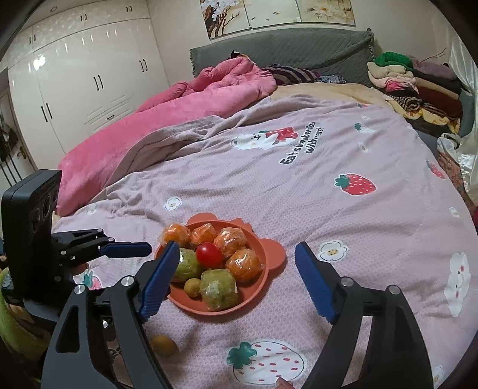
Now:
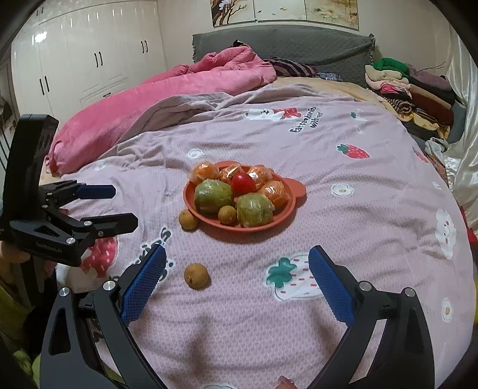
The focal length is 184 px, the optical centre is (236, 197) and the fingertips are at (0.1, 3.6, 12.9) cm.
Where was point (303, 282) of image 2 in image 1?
[262, 368]
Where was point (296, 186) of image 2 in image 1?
[273, 251]
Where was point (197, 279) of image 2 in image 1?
[163, 350]
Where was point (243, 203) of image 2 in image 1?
[202, 285]
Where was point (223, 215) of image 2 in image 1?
[187, 290]
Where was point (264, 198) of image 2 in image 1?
[227, 278]
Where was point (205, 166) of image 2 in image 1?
[172, 230]
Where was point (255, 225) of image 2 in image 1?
[215, 309]
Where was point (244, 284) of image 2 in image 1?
[206, 359]
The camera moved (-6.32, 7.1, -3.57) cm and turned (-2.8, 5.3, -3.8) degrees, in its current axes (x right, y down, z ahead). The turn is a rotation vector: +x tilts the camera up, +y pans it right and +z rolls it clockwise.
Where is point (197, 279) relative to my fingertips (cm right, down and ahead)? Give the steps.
In image 1: (163, 350)
Lens distortion: too large to triangulate
Depth ≈ 17.0 cm
Right of the camera ≈ -4.0 cm
Down from the camera ≈ 8.4 cm
Offset = (right, down, depth) - fingertips = (-4.0, 8.4, 17.0) - (0.1, 3.6, 12.9) = (-4.1, 4.8, 4.1) cm
Between the fingers? no
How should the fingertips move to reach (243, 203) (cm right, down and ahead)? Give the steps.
In image 1: (202, 285)
Lens distortion: too large to triangulate
Depth ≈ 20.6 cm
Right of the camera = (x - centre x) · depth / focal length = (243 - 236) · 20.6 / 184 = 0.8 cm
Down from the camera = (y - centre y) · depth / focal length = (203 - 197) · 20.6 / 184 = 0.7 cm
Offset = (right, down, depth) - fingertips = (0.8, 0.7, 20.6) - (0.1, 3.6, 12.9) = (0.7, -2.9, 7.7) cm
Between the fingers? no
